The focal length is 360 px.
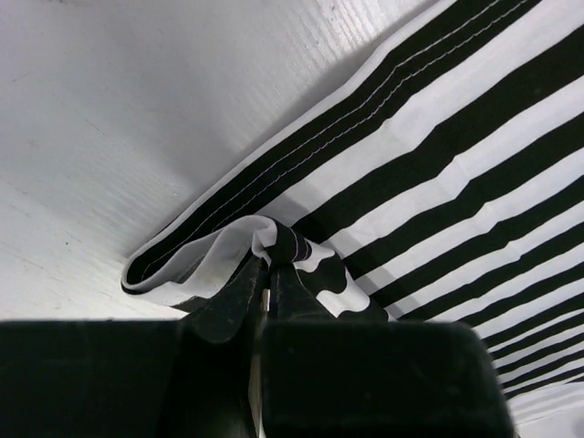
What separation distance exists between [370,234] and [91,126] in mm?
127

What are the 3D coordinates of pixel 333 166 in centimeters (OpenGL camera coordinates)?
(2.0, 2.3, -14.6)

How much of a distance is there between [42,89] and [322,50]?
3.55 inches

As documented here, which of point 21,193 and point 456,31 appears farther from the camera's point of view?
point 21,193

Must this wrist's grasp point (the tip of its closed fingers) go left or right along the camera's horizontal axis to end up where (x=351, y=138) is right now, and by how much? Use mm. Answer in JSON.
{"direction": "right", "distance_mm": 31}

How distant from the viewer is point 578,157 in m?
0.159

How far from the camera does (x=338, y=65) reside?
0.119m

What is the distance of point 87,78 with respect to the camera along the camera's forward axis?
0.112 m

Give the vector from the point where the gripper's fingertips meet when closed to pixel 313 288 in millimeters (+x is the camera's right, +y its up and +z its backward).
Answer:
(18, -14, -16)

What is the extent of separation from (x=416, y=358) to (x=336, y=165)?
0.120 metres

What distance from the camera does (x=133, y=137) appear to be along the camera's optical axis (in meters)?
0.127

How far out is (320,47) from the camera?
115 millimetres

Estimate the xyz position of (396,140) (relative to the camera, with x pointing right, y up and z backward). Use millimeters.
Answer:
(44, 32, -142)

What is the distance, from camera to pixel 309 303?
9.2 centimetres

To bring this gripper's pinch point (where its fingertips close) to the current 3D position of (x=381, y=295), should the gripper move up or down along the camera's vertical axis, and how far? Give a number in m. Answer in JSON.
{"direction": "down", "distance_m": 0.026}

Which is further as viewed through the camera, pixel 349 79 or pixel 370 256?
pixel 370 256

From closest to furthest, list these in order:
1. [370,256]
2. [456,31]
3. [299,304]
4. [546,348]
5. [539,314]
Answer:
[299,304] → [456,31] → [370,256] → [539,314] → [546,348]

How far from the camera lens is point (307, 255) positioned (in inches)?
6.01

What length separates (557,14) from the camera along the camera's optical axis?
117mm

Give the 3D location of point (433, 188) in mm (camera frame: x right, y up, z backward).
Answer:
(67, 15, -161)

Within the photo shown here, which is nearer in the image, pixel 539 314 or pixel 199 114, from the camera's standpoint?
pixel 199 114

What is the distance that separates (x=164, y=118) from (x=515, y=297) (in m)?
0.239

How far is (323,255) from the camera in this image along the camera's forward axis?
0.165 metres

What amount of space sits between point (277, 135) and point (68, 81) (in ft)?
0.229

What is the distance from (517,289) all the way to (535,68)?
0.500 ft

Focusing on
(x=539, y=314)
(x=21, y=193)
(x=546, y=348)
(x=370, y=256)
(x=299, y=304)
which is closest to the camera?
(x=299, y=304)

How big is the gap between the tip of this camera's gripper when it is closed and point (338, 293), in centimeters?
4.6
